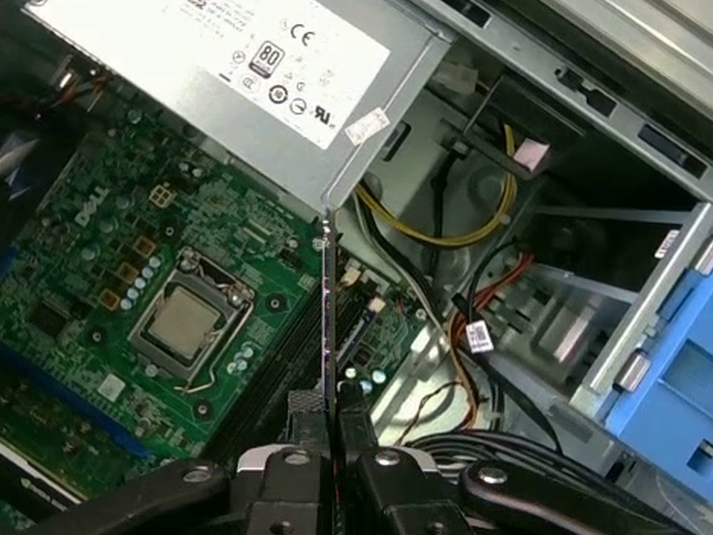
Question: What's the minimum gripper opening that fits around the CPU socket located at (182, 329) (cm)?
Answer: 4.5 centimetres.

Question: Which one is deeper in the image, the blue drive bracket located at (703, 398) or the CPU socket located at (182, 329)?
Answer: The CPU socket.

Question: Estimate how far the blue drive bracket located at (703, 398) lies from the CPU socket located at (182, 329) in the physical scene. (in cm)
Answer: 24.9 centimetres.

